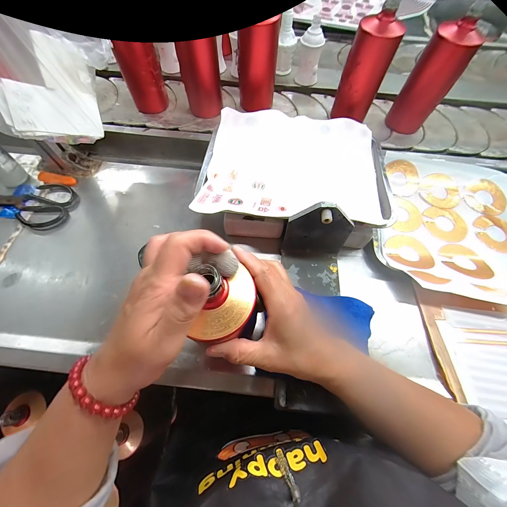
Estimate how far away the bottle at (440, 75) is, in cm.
49.4
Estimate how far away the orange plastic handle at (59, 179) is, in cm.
50.2
